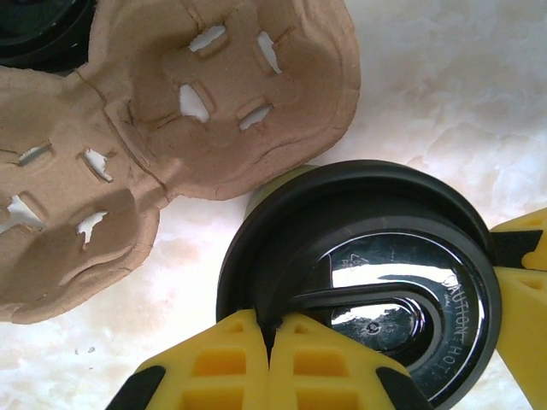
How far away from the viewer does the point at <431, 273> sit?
about 9.2cm
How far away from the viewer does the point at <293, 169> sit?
about 15.5cm
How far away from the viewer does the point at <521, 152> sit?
about 21.1cm
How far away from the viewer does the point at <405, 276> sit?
about 9.2cm
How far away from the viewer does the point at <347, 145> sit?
about 19.9cm
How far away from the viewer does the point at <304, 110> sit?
about 15.5cm
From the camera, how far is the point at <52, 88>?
about 13.8cm
